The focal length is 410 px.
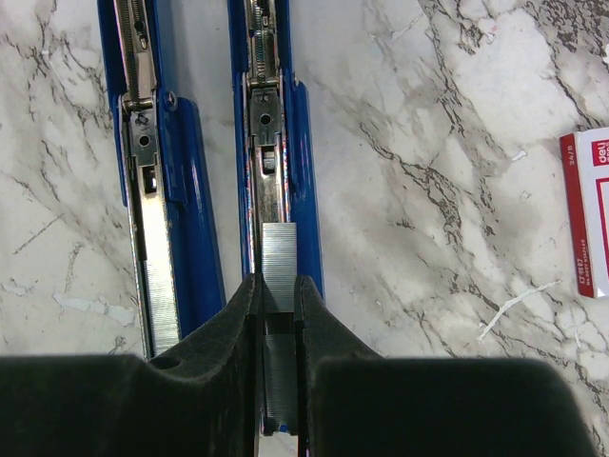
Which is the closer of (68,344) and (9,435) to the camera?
(9,435)

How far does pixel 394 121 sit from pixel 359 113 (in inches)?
0.62

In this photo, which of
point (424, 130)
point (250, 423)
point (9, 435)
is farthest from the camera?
point (424, 130)

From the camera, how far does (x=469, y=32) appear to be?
0.587 feet

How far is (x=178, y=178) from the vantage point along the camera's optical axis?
16.7cm

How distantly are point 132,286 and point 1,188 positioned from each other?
0.262 feet

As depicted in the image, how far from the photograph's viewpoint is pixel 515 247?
0.18 metres

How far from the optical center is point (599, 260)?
0.17 meters

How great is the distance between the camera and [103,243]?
191 millimetres

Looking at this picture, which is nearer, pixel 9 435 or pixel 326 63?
pixel 9 435

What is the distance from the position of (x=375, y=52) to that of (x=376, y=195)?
0.206ft

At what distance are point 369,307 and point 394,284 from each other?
0.050ft

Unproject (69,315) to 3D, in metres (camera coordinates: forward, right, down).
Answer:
(0.192, -0.111, 0.041)

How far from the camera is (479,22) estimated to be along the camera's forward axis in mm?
178

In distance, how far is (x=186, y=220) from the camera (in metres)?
0.17

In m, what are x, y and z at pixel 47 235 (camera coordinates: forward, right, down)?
(0.193, -0.122, 0.003)

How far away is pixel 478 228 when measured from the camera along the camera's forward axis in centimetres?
18.0

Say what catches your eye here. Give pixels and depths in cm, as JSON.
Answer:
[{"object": "red label", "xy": [604, 152], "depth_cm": 16.6}]
